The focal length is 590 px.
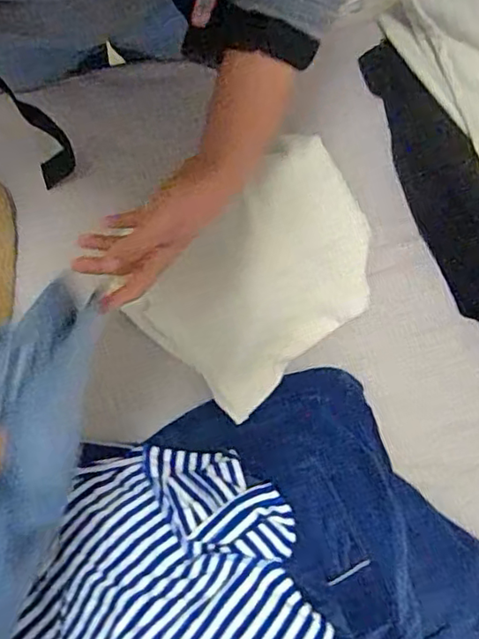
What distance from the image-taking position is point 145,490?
1.861 feet

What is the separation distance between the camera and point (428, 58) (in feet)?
2.135

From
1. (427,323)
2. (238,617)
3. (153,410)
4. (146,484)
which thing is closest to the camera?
(238,617)

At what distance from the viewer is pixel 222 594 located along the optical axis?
1.657ft

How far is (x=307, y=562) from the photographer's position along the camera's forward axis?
21.38 inches

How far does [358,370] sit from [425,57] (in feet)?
1.182

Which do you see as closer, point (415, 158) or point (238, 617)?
point (238, 617)

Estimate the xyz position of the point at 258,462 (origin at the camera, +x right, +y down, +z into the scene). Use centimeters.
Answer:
(2.0, 14.1, 58.9)

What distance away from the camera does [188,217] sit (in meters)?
0.423

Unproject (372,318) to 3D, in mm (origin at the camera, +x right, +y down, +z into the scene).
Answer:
(151, -1, 664)

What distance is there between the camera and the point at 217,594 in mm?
505

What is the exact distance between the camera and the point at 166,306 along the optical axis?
2.033 feet

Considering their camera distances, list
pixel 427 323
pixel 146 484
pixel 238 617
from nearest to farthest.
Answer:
1. pixel 238 617
2. pixel 146 484
3. pixel 427 323

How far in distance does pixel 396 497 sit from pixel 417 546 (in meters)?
0.045

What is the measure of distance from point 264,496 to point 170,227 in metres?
0.271

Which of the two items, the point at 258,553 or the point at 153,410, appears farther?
the point at 153,410

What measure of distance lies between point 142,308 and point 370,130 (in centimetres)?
33.4

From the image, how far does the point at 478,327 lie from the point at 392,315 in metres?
0.090

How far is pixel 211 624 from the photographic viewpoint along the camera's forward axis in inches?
19.52

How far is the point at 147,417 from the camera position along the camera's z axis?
27.84 inches

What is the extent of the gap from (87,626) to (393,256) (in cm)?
47.7

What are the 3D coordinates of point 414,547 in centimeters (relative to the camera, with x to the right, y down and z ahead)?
(16.1, 20.9, 54.5)

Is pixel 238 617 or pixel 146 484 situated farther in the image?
pixel 146 484
